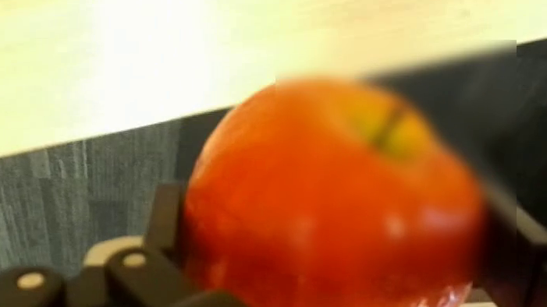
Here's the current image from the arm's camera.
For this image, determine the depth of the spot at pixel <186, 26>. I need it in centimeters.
I'd say 26.0 cm.
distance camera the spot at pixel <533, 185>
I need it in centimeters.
I'd say 187.9 cm.
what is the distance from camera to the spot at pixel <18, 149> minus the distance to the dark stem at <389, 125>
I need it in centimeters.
The spot at pixel <18, 149> is 14.1 cm farther back.
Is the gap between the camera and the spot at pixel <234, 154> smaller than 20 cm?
yep
